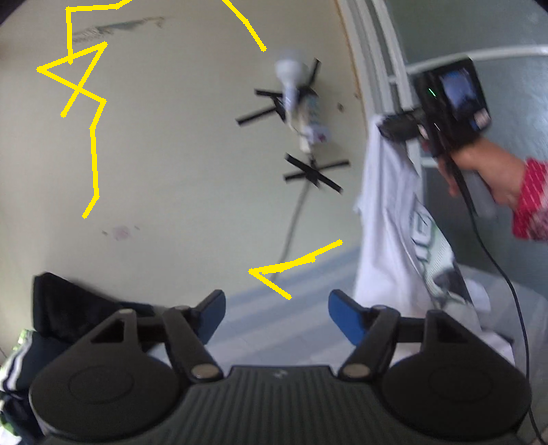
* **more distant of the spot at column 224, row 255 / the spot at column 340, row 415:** spot at column 224, row 255
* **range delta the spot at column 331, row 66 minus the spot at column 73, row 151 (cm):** 27.5
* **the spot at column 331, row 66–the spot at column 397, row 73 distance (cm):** 21.1
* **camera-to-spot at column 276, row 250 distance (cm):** 67.6
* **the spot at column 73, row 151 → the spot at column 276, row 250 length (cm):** 55.7
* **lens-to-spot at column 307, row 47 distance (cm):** 62.2
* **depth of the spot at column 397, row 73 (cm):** 62.2
